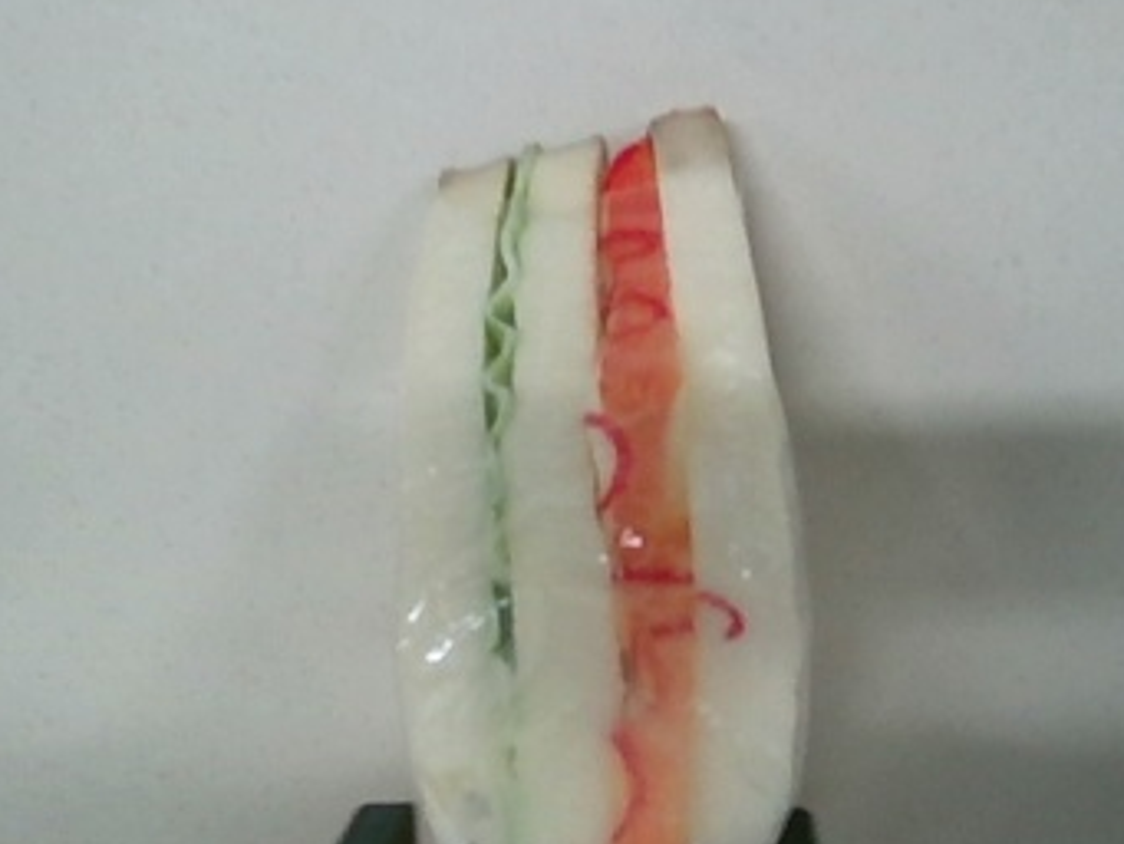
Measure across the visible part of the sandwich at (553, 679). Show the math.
Physical size ~ 4.6 cm
Edge pixels: (404, 690), (805, 663)
Size in the image = sqrt((805 - 404)**2 + (690 - 663)**2) = 402 px
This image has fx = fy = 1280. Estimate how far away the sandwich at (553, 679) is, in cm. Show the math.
Depth = focal length * physical size / size in the image = 1280 * 4.6 / 402 = 14.6 cm
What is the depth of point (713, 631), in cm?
14.5
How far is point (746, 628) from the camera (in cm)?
14.6
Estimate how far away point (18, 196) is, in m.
0.210
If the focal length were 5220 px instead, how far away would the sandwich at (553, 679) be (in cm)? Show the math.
Depth = focal length * physical size / size in the image = 5220 * 4.6 / 402 = 59.7 cm
